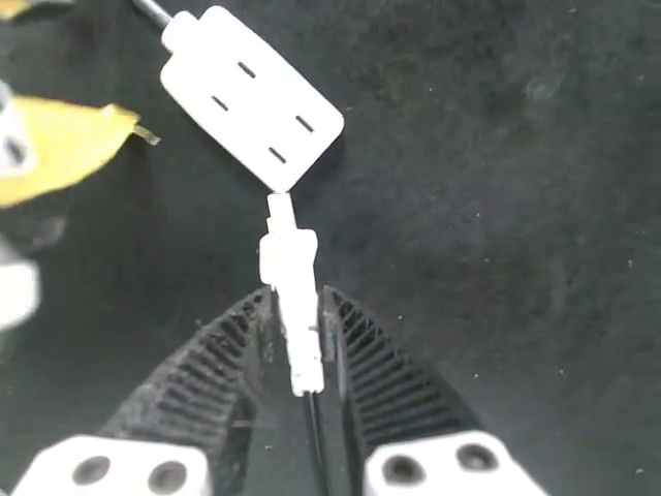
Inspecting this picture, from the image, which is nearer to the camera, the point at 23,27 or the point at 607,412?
the point at 23,27

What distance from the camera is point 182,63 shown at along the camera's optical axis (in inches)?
5.12

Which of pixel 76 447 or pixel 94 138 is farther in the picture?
pixel 94 138

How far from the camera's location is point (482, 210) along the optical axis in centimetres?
16.1

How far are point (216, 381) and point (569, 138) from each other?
13.3cm

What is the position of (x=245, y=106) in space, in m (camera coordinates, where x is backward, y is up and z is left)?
(-0.131, 0.037, 0.022)

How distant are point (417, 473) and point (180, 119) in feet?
0.406

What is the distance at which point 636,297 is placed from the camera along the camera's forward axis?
0.171 metres

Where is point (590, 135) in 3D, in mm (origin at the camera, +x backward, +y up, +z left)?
(-154, 34, -87)

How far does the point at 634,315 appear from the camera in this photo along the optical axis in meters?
0.173

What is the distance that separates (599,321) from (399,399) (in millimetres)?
121

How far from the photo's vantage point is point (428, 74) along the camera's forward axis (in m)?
0.148

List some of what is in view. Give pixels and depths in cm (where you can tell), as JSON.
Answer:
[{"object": "white outlet socket", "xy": [252, 98], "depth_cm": 13.1}, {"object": "small white two-prong plug", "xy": [289, 258]}]

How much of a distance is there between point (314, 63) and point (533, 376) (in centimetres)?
13.9

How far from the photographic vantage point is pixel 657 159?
0.156m

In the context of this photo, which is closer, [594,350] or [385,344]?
[385,344]

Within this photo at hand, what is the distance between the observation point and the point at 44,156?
0.113 meters

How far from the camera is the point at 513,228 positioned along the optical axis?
16.3 cm
